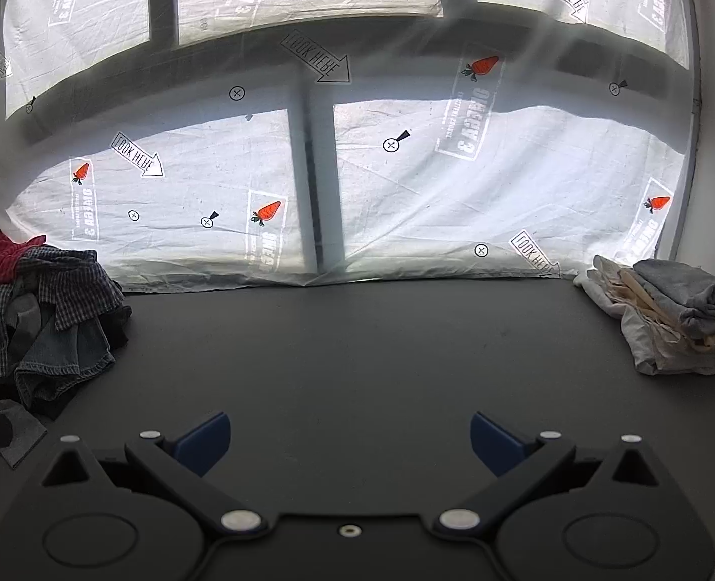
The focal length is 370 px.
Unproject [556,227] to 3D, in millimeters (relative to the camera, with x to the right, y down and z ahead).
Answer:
(417, -139, 699)

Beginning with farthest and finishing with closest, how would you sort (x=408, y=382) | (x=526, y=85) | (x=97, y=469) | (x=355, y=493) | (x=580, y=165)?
(x=580, y=165) → (x=526, y=85) → (x=408, y=382) → (x=355, y=493) → (x=97, y=469)

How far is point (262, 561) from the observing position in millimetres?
43

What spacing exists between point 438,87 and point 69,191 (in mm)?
830

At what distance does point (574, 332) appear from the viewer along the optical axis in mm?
560

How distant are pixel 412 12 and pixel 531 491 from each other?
677mm

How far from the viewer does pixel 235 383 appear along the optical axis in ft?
1.652

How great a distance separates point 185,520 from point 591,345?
63.5 centimetres

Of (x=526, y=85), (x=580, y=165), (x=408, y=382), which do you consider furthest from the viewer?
(x=580, y=165)

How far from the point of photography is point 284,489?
0.352 m

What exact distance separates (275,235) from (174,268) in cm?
26.7

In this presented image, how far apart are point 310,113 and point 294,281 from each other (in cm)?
33.0

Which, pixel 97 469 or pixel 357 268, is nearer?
pixel 97 469

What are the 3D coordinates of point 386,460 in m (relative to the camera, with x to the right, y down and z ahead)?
(0.032, 0.187, 0.382)

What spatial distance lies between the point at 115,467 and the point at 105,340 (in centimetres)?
61.5

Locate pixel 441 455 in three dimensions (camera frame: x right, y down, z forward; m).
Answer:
(0.095, 0.184, 0.382)

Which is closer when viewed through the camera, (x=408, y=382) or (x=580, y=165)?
(x=408, y=382)

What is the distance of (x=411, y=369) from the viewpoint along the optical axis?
1.684ft

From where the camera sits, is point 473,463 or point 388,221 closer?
point 473,463

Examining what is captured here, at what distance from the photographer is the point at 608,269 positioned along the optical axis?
62.4 centimetres

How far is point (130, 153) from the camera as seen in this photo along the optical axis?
629 mm

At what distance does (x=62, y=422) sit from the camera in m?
0.421

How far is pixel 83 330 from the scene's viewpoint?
1.719ft
